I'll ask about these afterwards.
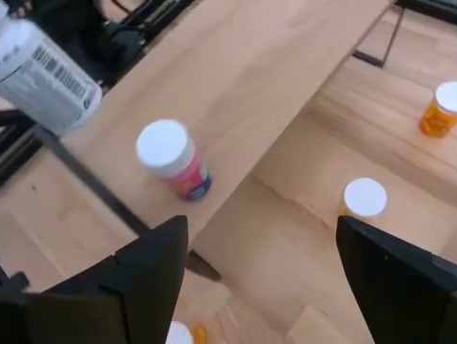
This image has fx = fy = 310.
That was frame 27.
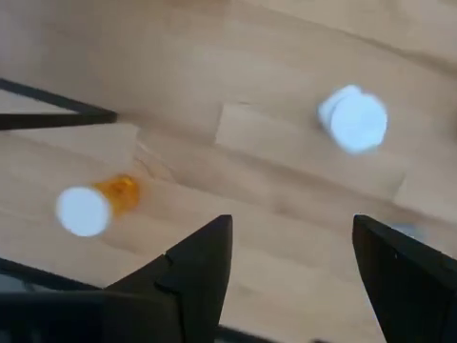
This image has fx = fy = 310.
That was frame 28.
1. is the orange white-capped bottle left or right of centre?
left
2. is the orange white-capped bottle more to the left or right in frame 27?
right
